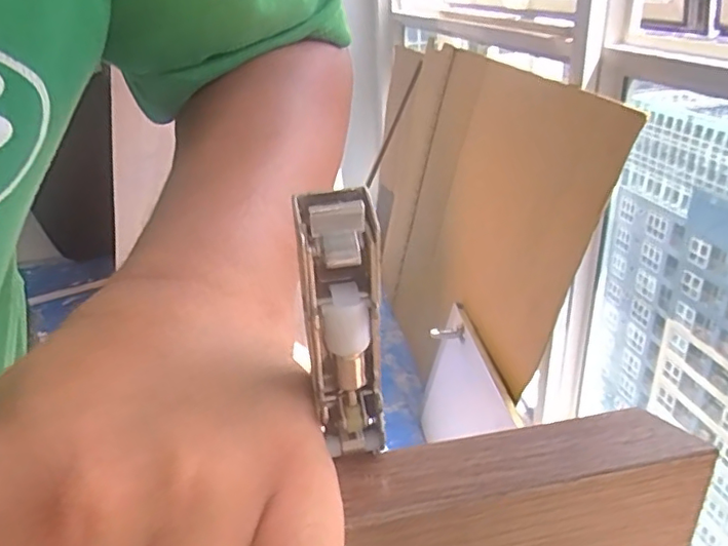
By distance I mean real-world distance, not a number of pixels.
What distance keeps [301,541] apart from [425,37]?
230.0 cm

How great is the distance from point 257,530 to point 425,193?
1.768m

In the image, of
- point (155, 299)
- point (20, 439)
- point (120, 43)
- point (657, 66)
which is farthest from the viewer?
point (657, 66)

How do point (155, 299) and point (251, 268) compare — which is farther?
point (251, 268)

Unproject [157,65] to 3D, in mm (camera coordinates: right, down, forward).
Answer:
(-93, -94, 271)

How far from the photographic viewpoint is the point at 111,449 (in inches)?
4.72

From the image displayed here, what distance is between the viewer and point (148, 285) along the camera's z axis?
0.176m

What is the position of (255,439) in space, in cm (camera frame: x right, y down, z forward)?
(-2.4, 3.6, 13.0)

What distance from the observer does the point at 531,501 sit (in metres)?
0.149

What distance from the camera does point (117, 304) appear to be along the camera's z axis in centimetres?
17.0

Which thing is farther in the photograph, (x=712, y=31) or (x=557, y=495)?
(x=712, y=31)

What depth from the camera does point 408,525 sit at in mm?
145

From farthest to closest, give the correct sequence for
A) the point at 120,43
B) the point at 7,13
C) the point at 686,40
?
the point at 686,40 > the point at 120,43 > the point at 7,13

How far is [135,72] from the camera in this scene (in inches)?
10.74

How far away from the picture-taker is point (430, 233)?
1.814m

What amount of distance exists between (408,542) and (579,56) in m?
1.159

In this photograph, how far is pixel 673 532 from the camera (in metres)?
0.168

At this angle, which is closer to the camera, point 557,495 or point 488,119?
point 557,495

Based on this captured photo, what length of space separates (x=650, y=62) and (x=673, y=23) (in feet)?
0.895

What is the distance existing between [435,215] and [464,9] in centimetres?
83.5

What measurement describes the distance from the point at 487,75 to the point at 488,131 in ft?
0.634

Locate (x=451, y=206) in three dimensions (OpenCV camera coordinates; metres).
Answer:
(0.250, -0.189, 1.686)

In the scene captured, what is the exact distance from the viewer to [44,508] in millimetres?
113
